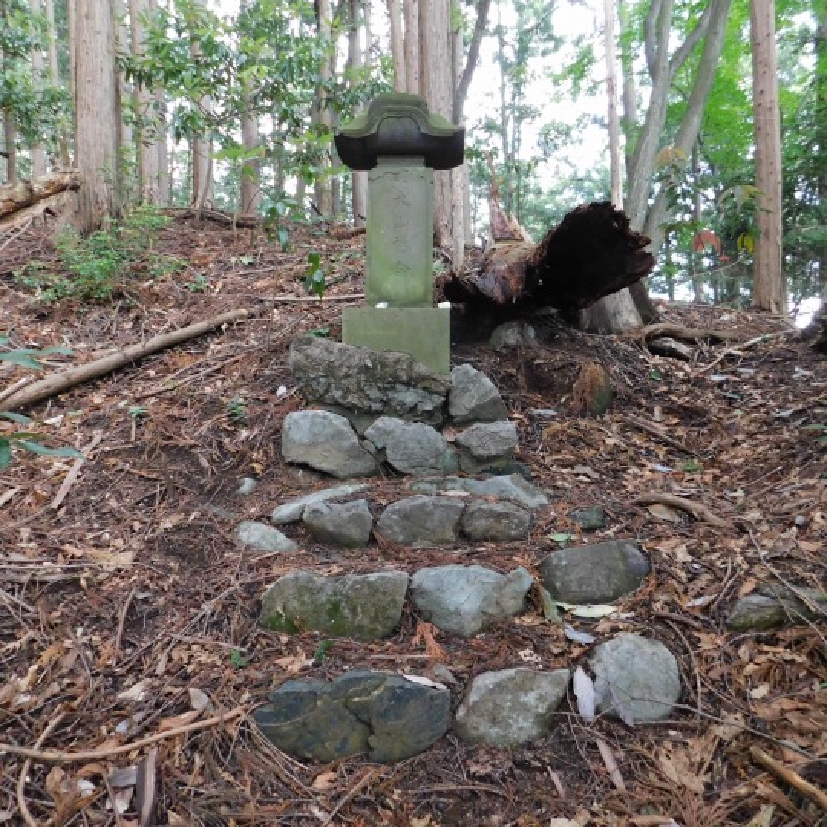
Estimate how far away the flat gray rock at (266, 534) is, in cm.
326.2
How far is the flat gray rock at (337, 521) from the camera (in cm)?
326.8
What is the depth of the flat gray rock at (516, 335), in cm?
507.8
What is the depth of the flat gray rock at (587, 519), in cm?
340.6
